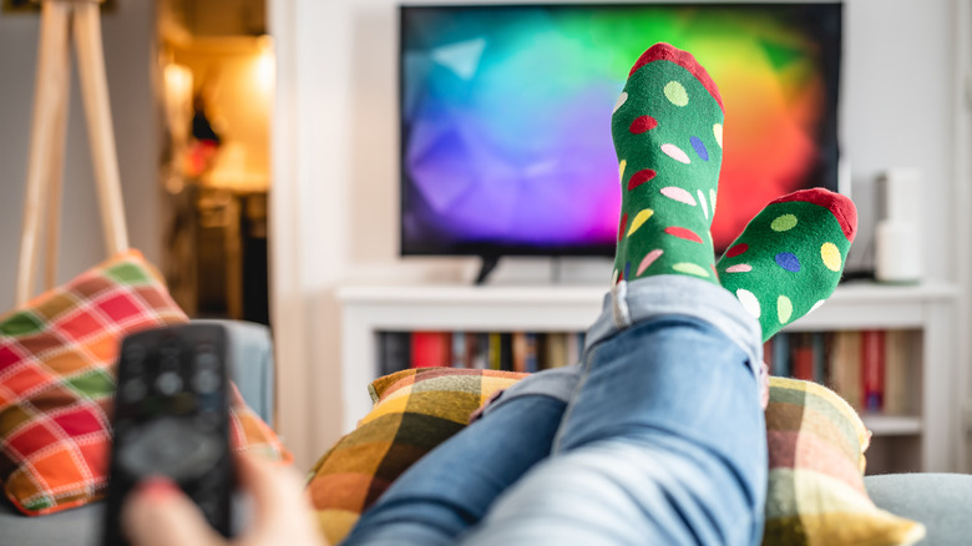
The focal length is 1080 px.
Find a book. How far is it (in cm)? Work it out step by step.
Position in the image: (872, 369)
Endpoints: (872, 330), (874, 410)
Size in pixels = sqrt((874 - 872)**2 + (410 - 330)**2) = 80 px
Physical size ~ 18.7 cm
Distance = focal length * physical size / size in pixels = 1080 * 18.7 / 80 = 252.4 cm
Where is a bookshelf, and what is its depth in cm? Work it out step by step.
Position in the image: (581, 308)
Endpoints: (342, 313), (955, 373)
Size in pixels = sqrt((955 - 342)**2 + (373 - 313)**2) = 616 px
Physical size ~ 139.5 cm
Distance = focal length * physical size / size in pixels = 1080 * 139.5 / 616 = 244.6 cm
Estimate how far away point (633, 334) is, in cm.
123.1
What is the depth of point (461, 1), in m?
2.614
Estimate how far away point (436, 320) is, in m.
2.453
